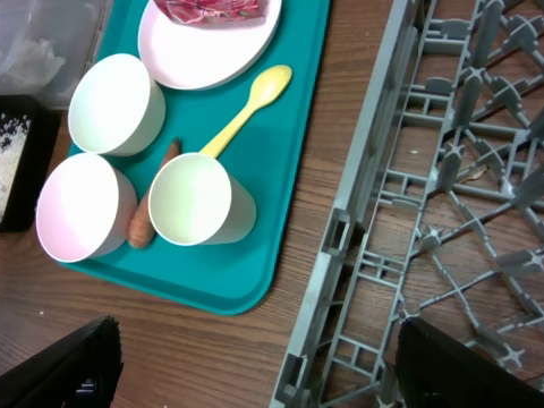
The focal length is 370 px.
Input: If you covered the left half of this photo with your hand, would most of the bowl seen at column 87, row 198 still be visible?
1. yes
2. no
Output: 2. no
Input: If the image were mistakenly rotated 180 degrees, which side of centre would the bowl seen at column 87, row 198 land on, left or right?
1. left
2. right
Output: 2. right
